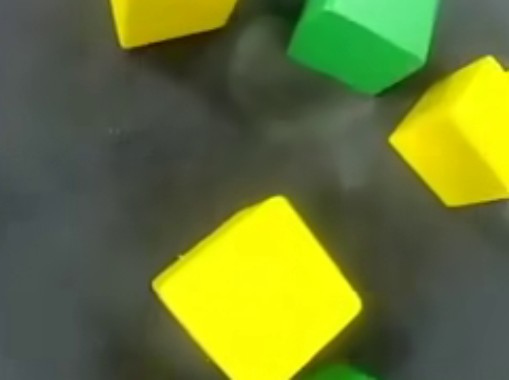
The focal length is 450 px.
Drawing a vertical divider line midway between the green cube near 366,26 and the yellow cube near 262,298, which side of it is the green cube near 366,26 on, left or right?
right
Is pulling the yellow cube near 262,298 to the left in the photo a way to move it away from the green cube near 366,26?
yes
